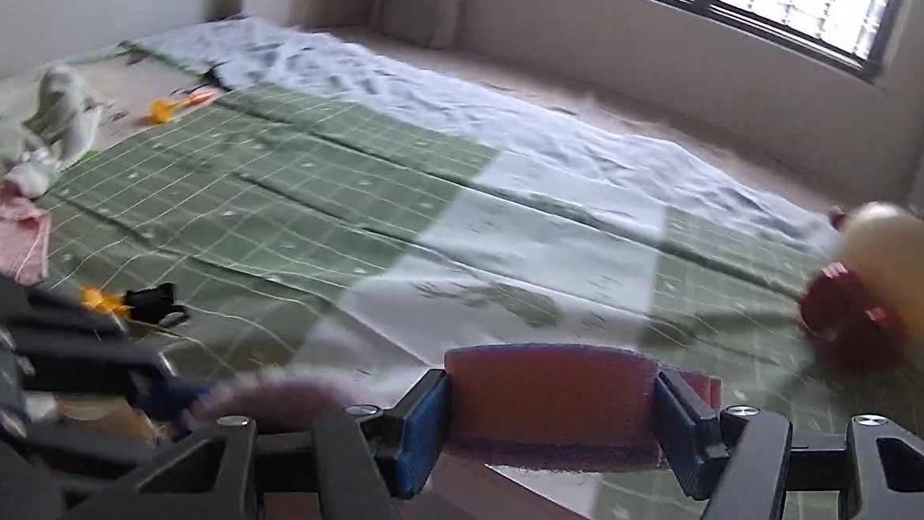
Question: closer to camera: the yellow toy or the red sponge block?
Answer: The red sponge block

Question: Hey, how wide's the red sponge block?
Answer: Roughly 27 millimetres

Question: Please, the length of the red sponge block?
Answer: Roughly 42 millimetres

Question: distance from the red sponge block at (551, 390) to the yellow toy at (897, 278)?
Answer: Roughly 696 millimetres

